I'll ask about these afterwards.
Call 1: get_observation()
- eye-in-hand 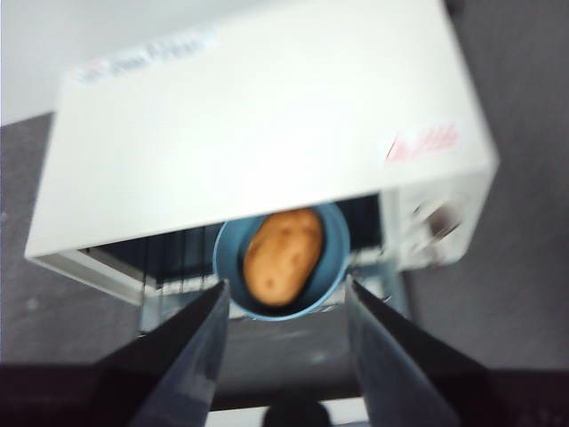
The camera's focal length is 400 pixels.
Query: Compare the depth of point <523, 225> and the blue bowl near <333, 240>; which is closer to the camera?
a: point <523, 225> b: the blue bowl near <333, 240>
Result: b: the blue bowl near <333, 240>
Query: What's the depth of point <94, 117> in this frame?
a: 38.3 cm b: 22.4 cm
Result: a: 38.3 cm
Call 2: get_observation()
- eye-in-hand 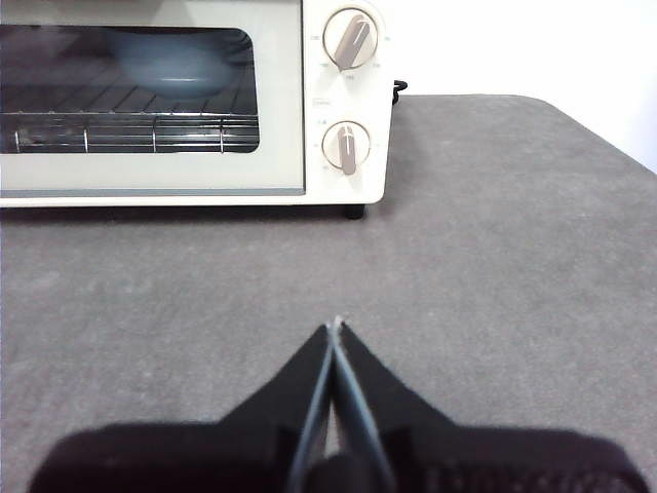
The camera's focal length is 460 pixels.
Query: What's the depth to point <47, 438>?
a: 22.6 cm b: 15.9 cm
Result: a: 22.6 cm
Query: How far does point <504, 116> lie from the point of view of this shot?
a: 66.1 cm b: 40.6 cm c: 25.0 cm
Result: a: 66.1 cm
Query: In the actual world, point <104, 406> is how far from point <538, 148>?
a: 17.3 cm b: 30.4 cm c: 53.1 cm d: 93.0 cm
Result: c: 53.1 cm
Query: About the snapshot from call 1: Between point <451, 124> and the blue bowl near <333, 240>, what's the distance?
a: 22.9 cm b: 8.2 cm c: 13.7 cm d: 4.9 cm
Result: c: 13.7 cm
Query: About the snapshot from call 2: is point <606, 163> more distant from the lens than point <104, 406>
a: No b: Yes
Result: b: Yes
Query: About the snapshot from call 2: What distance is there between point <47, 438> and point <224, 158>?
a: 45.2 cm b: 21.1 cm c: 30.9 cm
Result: b: 21.1 cm
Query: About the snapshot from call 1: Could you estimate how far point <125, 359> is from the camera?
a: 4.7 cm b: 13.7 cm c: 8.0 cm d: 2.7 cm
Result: c: 8.0 cm
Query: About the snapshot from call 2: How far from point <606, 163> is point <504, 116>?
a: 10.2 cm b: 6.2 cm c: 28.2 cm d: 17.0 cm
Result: d: 17.0 cm
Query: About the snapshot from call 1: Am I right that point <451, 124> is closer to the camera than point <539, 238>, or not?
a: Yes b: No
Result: a: Yes
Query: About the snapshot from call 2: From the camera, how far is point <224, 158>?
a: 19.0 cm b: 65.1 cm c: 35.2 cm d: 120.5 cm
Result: c: 35.2 cm
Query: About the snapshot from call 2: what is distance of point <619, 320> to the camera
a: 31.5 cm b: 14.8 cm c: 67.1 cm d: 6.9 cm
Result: a: 31.5 cm
